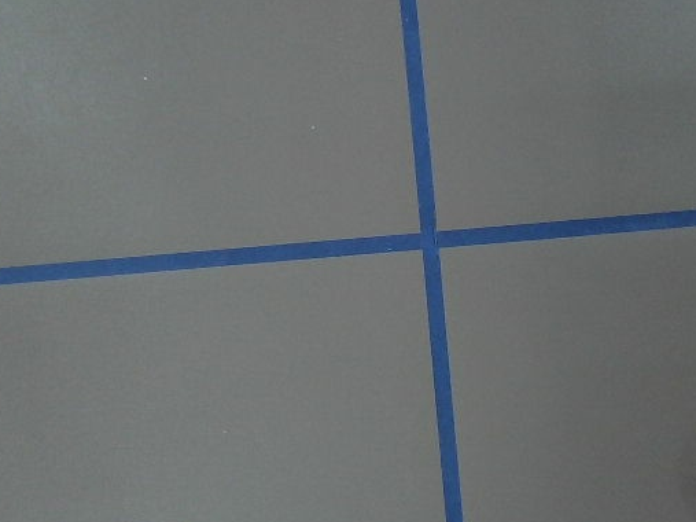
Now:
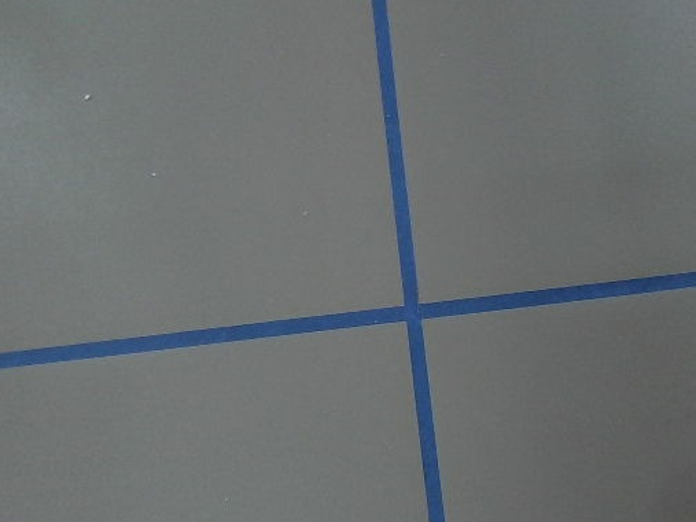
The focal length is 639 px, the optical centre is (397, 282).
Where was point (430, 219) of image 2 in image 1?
[452, 137]
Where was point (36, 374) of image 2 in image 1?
[17, 295]
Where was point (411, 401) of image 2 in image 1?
[424, 337]
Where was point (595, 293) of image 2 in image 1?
[630, 225]
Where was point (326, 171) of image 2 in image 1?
[337, 80]
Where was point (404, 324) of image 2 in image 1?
[419, 253]
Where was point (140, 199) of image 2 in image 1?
[131, 106]
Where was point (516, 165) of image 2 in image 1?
[550, 80]
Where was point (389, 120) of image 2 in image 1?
[409, 24]
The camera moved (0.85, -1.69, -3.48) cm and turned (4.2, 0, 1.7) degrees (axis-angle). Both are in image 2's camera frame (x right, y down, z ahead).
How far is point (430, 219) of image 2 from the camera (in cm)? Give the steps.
Same point in image 1: (452, 137)
Lens distortion: small
Without the rotation = (452, 137) rotated by (-4.2, 0, -1.7) degrees = (448, 184)
Shift in y = 184 - 219 = -35 px
Pixels from centre = 184 - 282 = -98 px
Depth = (focal length * move down - pixels from centre * move ahead) / shift = (639 * (-1.69) - (-98) * (-3.48)) / (-35) = (-1079.91 - 341.04) / (-35) = -1420.95 / (-35) = 40.6 cm
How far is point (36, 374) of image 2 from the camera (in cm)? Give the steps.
Same point in image 1: (17, 295)
Lens distortion: small
Without the rotation = (17, 295) rotated by (-4.2, 0, -1.7) degrees = (16, 353)
Shift in y = 353 - 374 = -21 px
Pixels from centre = 353 - 282 = 71 px
Depth = (focal length * move down - pixels from centre * move ahead) / shift = (639 * (-1.69) - 71 * (-3.48)) / (-21) = (-1079.91 - (-247.08)) / (-21) = -832.83 / (-21) = 39.7 cm
